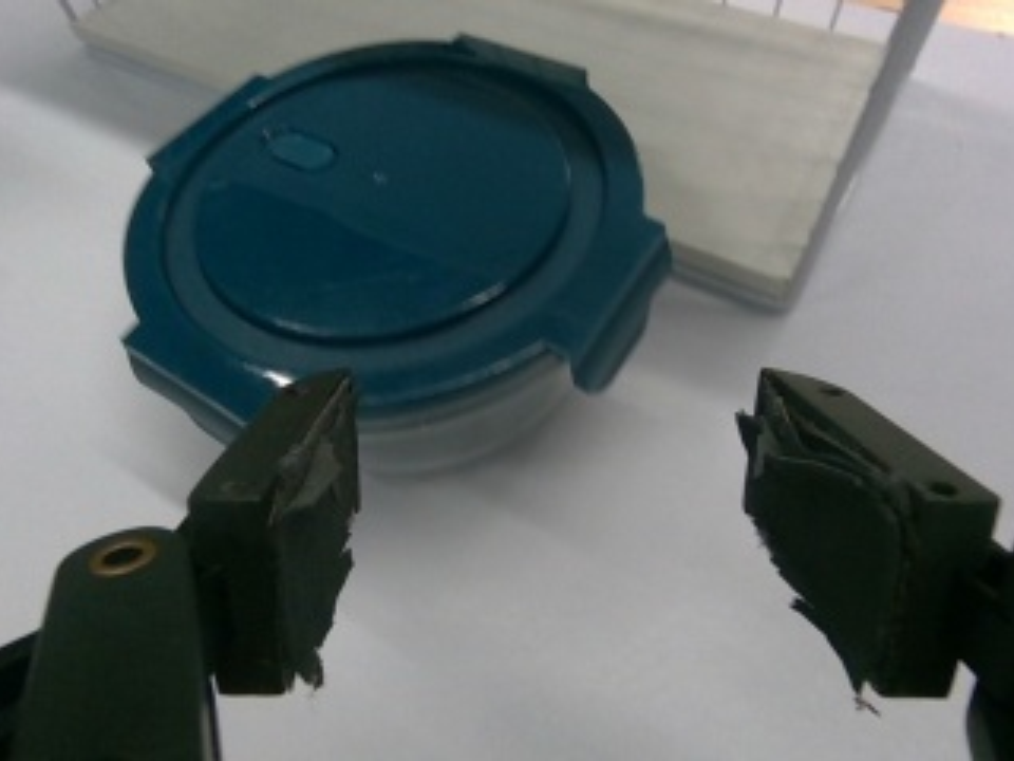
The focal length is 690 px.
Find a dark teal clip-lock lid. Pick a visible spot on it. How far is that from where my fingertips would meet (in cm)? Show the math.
Where the fingertips would meet: at (550, 433), depth ≈ 11.2 cm
Dark teal clip-lock lid: at (391, 229), depth ≈ 18.7 cm
Forward = object depth − fingertip depth = 18.7 − 11.2 = 7.5 cm
Right of the fingertips ≈ -3.7 cm
Down from the fingertips ≈ -5.0 cm
Total distance = √(forward² + right² + down²) = √(7.5² + (-3.7)² + (-5.0)²) = 9.7 cm
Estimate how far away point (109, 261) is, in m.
0.290
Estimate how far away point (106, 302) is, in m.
0.278
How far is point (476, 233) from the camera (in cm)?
18.4
